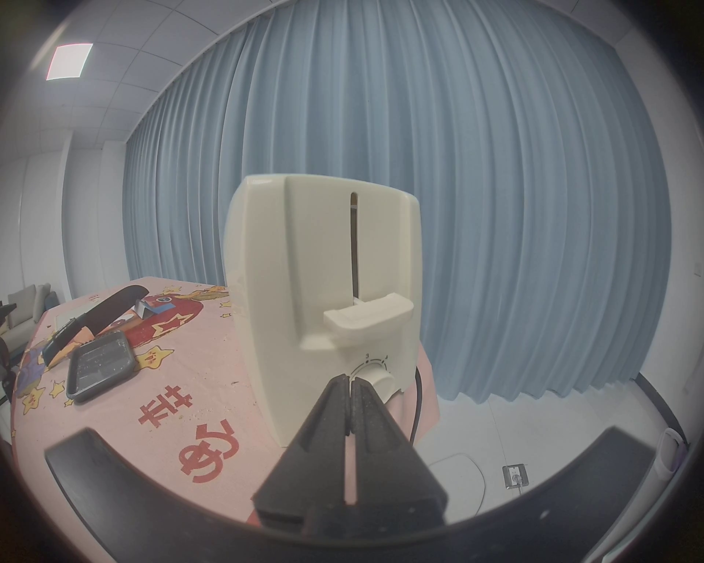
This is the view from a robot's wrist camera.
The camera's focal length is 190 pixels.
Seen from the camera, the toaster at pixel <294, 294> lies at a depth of 0.085m.
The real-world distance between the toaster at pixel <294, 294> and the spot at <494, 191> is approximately 0.903m.
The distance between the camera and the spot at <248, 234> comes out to 0.072m.
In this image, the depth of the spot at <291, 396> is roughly 0.091m.
